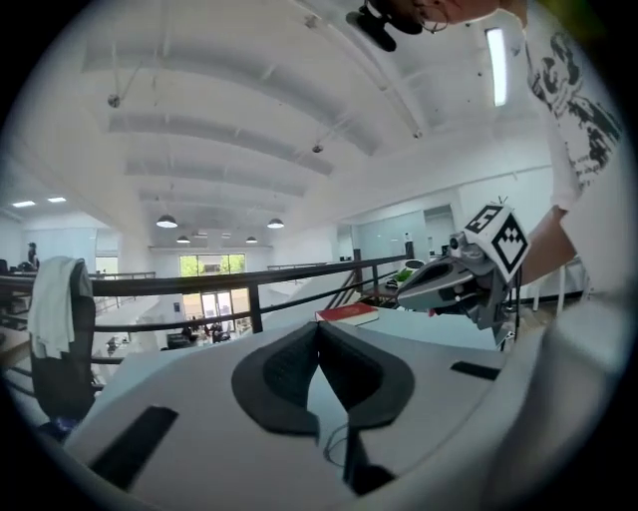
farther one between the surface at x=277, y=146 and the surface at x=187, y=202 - The surface at x=187, y=202.
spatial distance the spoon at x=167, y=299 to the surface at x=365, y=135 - Not visible.
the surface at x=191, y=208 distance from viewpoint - 4.66m.
